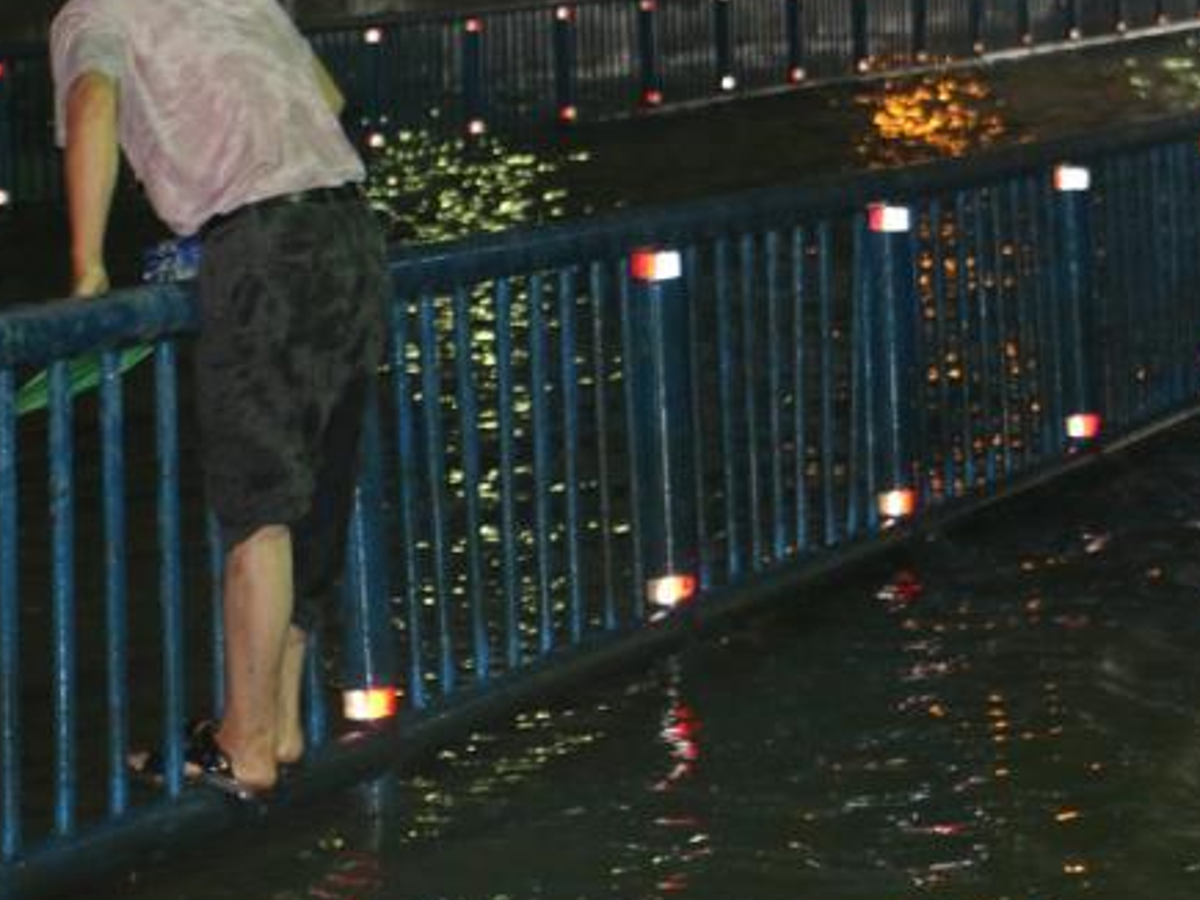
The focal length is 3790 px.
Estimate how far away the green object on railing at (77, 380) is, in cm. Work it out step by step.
Edge pixels: (16, 399), (153, 349)
Physical size ≈ 25.5 cm
Apparent size = √((153 - 16)² + (399 - 349)²) = 146 px
Depth = focal length · physical size / apparent size = 3790 · 25.5 / 146 = 662.0 cm
